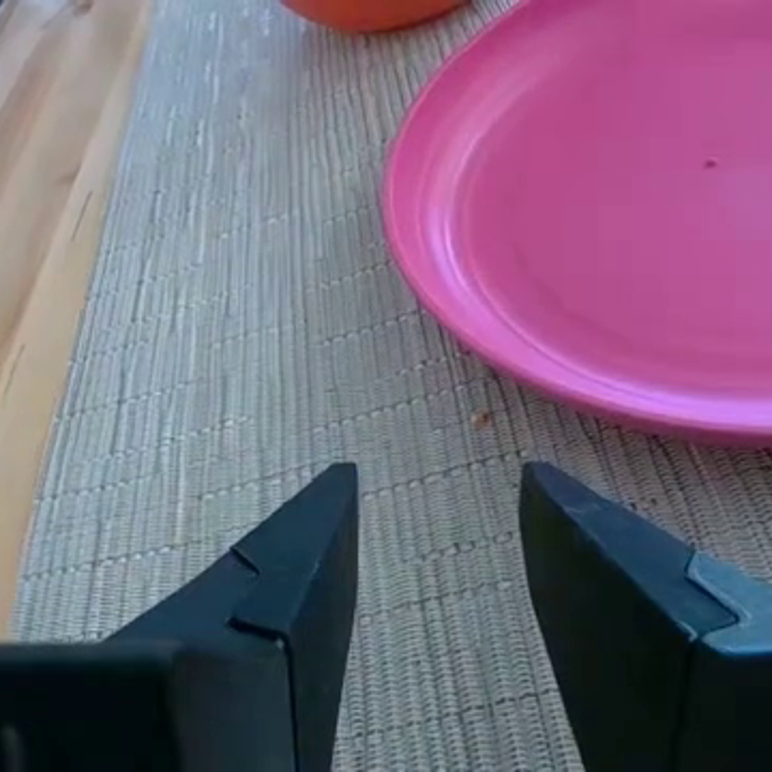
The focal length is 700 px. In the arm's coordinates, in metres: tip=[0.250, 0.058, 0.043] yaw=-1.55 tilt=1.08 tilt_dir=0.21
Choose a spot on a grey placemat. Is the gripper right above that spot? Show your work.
Grey placemat: pixel (243, 408)
Where the gripper would land: (517, 618)
Gap right in the image ≈ -0.074 m
Gap up in the image ≈ 0.070 m
Image right, in the arm's axes = (cos(yaw), sin(yaw)) = (cos(-1.55), sin(-1.55)) = (0.021, -1.000)
Image up, in the arm's axes = (-sin(yaw), cos(yaw)) = (1.000, 0.021)
Move = gap right · image right + gap up · image up = -0.074 · (0.021, -1.000) + 0.070 · (1.000, 0.021) = (0.068, 0.075) m
Target = tip + move = (0.250, 0.058) + (0.068, 0.075) = (0.318, 0.133) m
Length of the move = √(0.068² + 0.075²) = 0.101 m
Lined up (within 0.02 m)? 0.101 ≥ 0.02, so no
